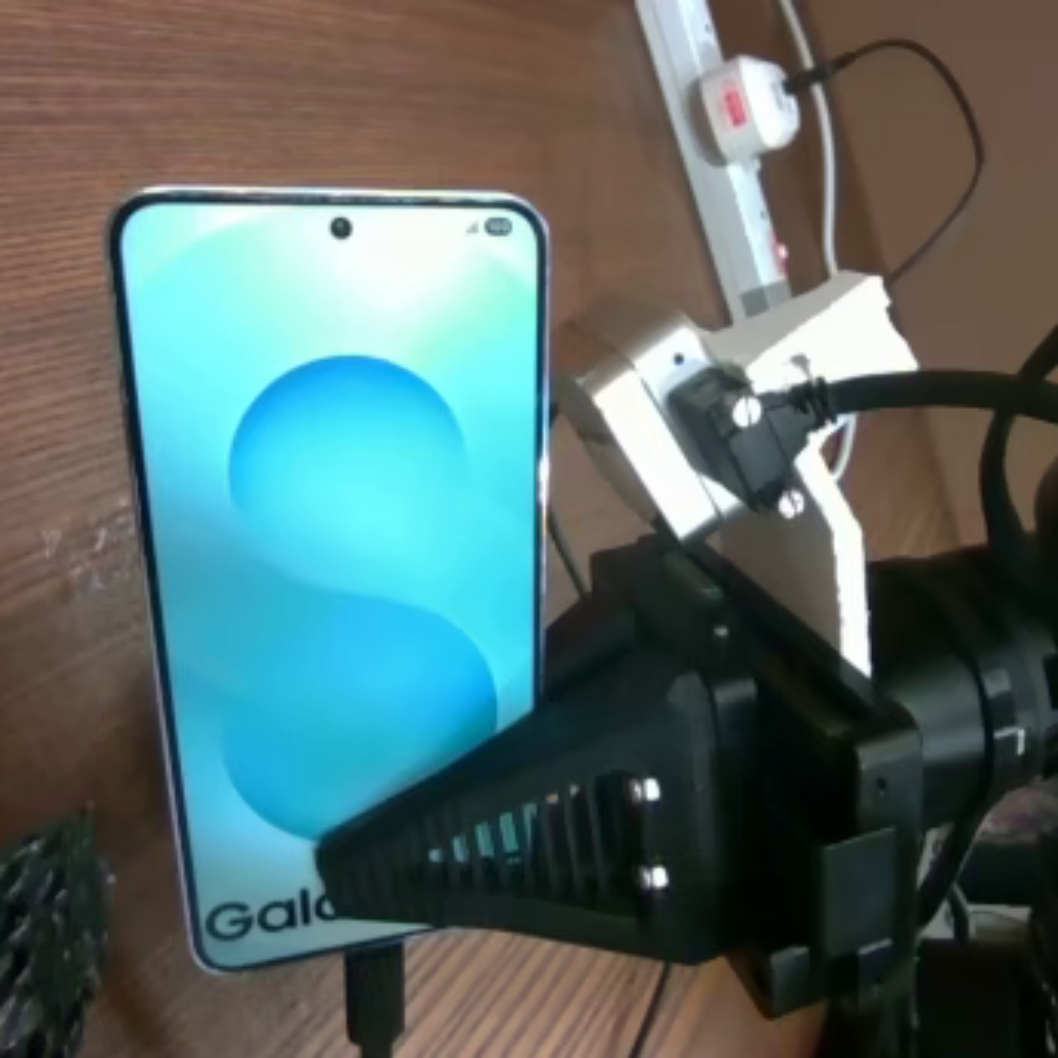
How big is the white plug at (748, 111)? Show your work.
True size ≈ 4.8 cm
Opposite edges: (729, 64), (764, 152)
Size in the image = √((764 − 729)² + (152 − 64)²) = 95 px
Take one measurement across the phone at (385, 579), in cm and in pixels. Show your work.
True size ≈ 6.6 cm
Opposite edges: (148, 579), (541, 579)
Size in the image = 541 − 148 = 393 px
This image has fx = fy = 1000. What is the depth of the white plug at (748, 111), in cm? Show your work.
Depth = focal length × true size / size in the image = 1000 × 4.8 / 95 = 50.5 cm
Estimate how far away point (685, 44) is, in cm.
53.6
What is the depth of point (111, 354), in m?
0.232
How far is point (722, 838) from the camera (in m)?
0.190
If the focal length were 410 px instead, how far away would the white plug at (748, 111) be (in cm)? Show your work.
Depth = focal length × true size / size in the image = 410 × 4.8 / 95 = 20.7 cm
